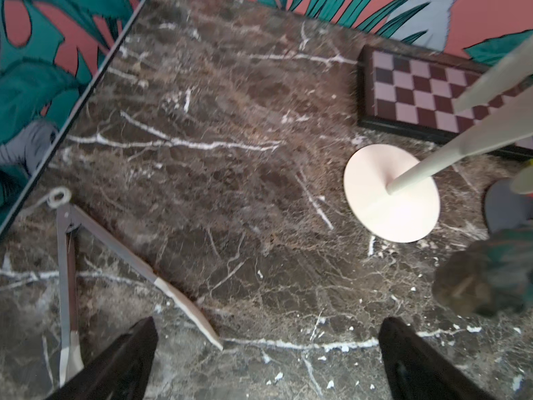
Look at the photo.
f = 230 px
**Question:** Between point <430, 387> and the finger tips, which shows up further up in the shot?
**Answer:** the finger tips

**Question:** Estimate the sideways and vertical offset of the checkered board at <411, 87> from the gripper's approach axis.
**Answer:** right by 23.5 centimeters, up by 7.1 centimeters

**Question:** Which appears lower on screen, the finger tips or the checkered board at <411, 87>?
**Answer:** the finger tips

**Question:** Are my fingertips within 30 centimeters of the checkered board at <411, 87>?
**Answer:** nope

